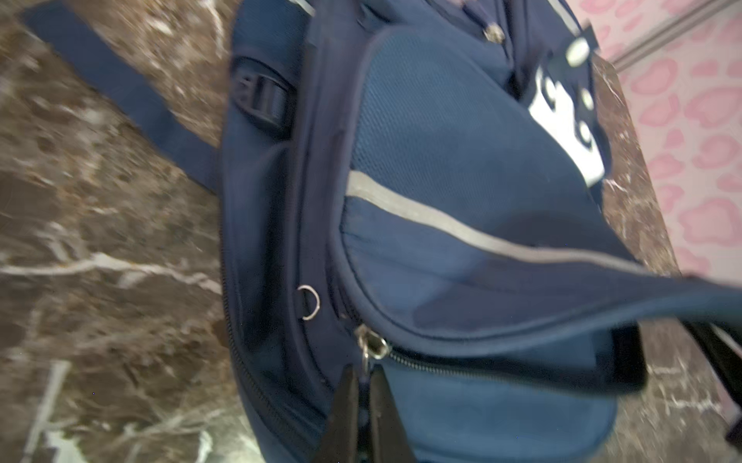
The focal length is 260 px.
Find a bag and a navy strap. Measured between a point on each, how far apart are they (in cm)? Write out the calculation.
Bag: at (408, 166), depth ≈ 11.5 cm
Navy strap: at (58, 26), depth ≈ 16.0 cm
Offset in the image plane ≈ 22.8 cm
Depth offset = 16.0 - 11.5 = 4.5 cm
Total distance = √(offset in the image plane² + depth offset²) = √(22.8² + 4.5²) = 23.2 cm
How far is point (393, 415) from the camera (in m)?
0.069
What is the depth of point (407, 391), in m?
0.099
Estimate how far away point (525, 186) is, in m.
0.149
